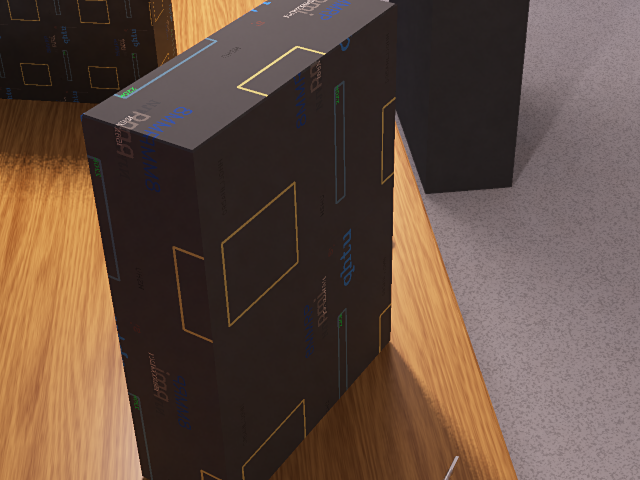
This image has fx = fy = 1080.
the spot at pixel (362, 402)/the box at (250, 231) farther from lens = The spot at pixel (362, 402)
the spot at pixel (434, 211) z distance from camera = 230.9 cm
the spot at pixel (143, 181) camera distance = 44.0 cm
